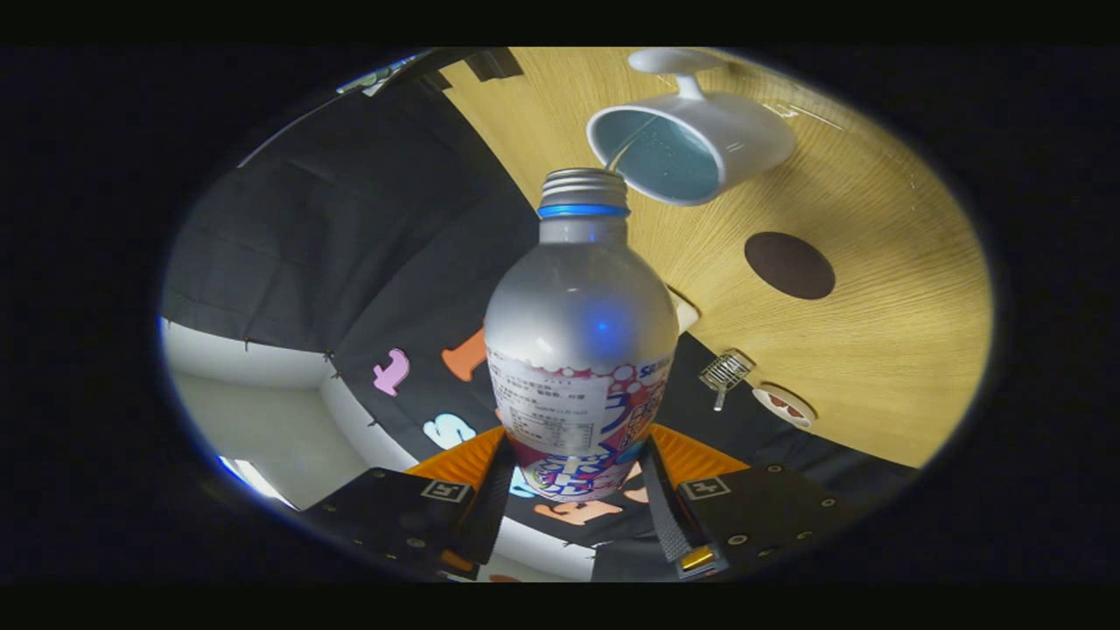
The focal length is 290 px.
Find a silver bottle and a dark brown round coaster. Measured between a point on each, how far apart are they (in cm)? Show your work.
Silver bottle: pixel (581, 318), depth ≈ 7.4 cm
Dark brown round coaster: pixel (787, 263), depth ≈ 16.2 cm
Gap in the image plane ≈ 16.9 cm
Depth gap = 16.2 - 7.4 = 8.8 cm
Straight-line distance = sqrt(gap in the image plane^2 + depth gap^2) = sqrt(16.9^2 + 8.8^2) = 19.1 cm
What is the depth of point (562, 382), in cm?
7.8
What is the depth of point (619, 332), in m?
0.075
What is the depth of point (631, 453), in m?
0.107
